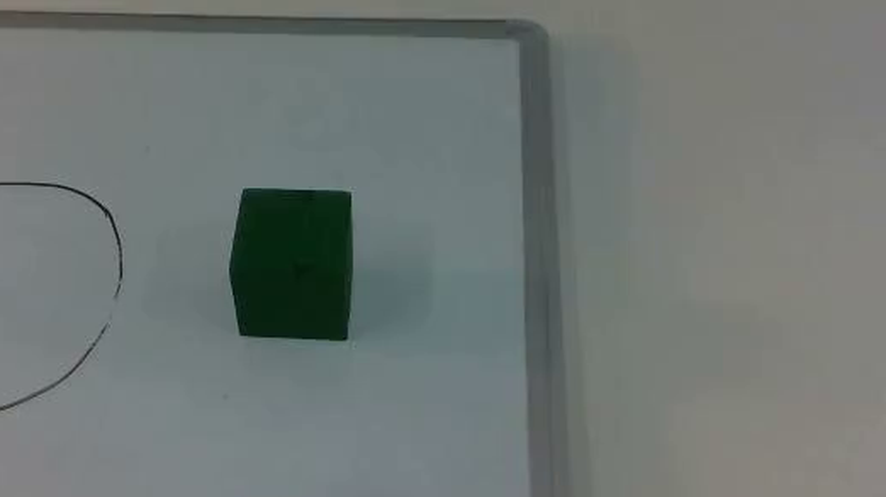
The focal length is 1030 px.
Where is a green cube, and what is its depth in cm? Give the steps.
Location: (292, 234)
Endpoints: (287, 336), (294, 190)
Apparent size = √((294 - 287)² + (336 - 190)²) = 146 px
Physical size ≈ 6.5 cm
Distance from the camera = focal length × physical size / apparent size = 1030 × 6.5 / 146 = 45.9 cm
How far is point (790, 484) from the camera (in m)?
0.412
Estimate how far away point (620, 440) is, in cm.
42.8
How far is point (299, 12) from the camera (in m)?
0.633
